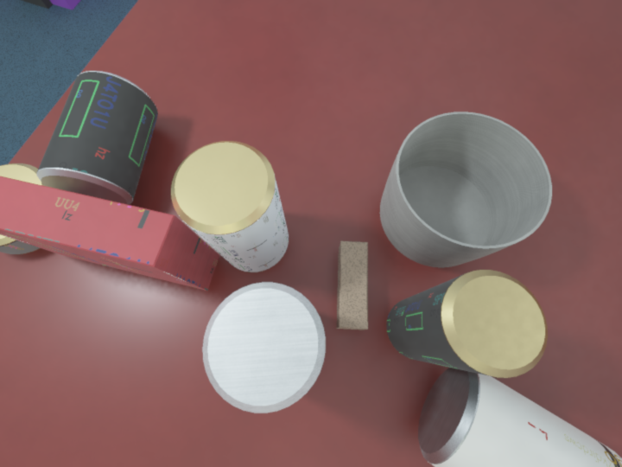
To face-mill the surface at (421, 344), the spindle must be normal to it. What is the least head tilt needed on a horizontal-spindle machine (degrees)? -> 0
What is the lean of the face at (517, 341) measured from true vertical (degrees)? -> 90
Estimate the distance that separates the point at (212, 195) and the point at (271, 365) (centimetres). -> 10.5
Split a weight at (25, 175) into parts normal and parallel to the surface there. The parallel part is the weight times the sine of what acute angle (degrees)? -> 0
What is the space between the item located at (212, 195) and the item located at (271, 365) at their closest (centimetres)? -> 3.4
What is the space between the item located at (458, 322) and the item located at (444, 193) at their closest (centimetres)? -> 3.0
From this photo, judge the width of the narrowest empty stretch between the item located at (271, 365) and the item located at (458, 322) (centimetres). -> 5.9
